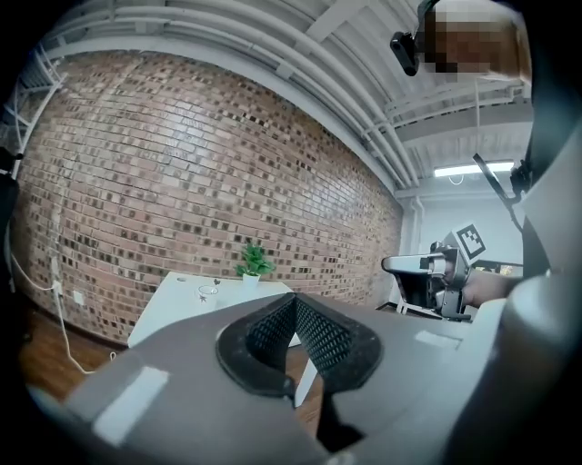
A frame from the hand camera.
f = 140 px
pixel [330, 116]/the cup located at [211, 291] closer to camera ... cup located at [211, 291]
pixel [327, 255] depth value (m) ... 1.36
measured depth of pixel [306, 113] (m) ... 1.14
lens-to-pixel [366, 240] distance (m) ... 1.79
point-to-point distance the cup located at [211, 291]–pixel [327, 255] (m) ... 1.12
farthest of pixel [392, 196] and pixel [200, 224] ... pixel [392, 196]
